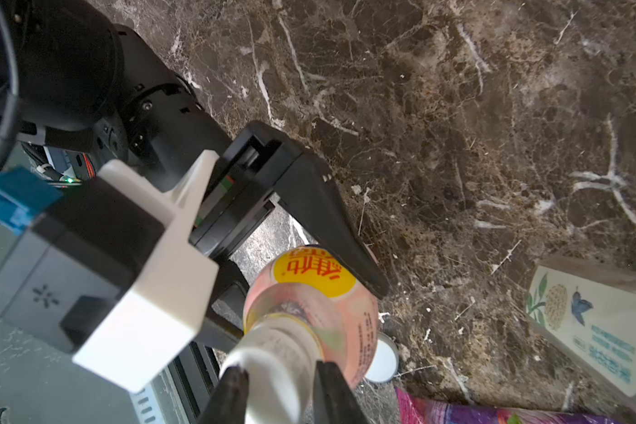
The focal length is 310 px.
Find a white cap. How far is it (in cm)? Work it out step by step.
Location: (384, 365)
Edges: (377, 382), (391, 340)
Size in pixels = √((391 − 377)² + (382 − 340)²) = 44 px
Real size ≈ 3.9 cm
Distance = focal length × real size / size in pixels = 310 × 3.9 / 44 = 27.5 cm
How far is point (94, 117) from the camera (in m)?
0.14
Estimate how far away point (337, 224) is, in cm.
14.1
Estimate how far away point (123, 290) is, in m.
0.07
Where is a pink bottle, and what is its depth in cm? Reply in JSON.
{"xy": [308, 310], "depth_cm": 13.3}
